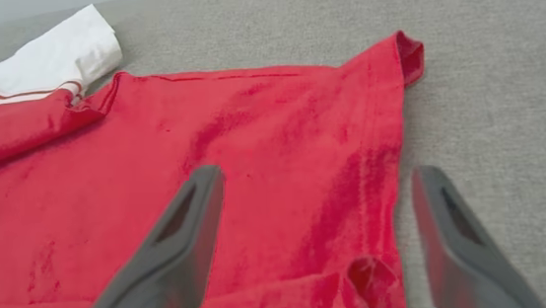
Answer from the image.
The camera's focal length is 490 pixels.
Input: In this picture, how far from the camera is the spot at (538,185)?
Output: about 19.3 cm
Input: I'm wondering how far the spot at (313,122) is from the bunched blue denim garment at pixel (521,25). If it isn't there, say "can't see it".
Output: can't see it
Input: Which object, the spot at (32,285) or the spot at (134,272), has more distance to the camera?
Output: the spot at (32,285)
